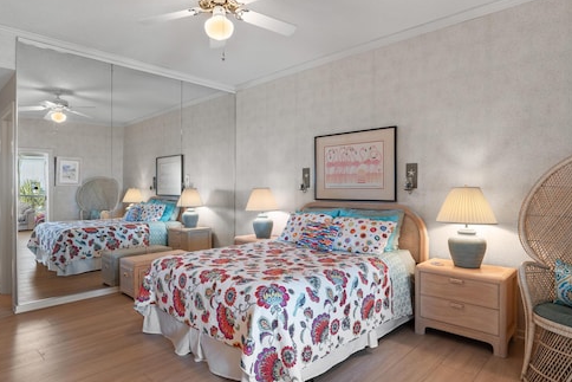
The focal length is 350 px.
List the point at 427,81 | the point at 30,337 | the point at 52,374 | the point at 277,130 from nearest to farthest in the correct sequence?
the point at 52,374 < the point at 30,337 < the point at 427,81 < the point at 277,130

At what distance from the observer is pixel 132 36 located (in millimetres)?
3431

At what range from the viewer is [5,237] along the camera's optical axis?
3.84m

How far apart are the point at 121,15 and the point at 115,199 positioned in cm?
196

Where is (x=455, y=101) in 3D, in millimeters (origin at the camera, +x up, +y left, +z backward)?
(814, -1519, -3307)

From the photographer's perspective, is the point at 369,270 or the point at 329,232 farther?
the point at 329,232

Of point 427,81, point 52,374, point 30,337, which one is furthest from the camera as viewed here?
point 427,81

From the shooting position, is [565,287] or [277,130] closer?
[565,287]

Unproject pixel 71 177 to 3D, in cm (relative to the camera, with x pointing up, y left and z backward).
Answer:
(14, 234, -362)

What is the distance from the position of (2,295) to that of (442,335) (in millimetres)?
4615

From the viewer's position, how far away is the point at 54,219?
352 centimetres

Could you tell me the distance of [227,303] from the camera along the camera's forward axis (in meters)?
2.17

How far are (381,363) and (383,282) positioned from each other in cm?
59

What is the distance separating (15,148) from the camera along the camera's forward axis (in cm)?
323

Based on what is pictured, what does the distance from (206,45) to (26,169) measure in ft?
7.39

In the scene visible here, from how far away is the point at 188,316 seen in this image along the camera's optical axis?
2.45 meters

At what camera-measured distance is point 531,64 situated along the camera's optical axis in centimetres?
295

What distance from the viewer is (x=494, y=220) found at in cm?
287

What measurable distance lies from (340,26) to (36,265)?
389cm

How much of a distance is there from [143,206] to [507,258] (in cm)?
378

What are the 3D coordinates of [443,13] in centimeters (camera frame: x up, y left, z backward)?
(158, -139, -325)

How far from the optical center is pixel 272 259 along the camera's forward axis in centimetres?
290
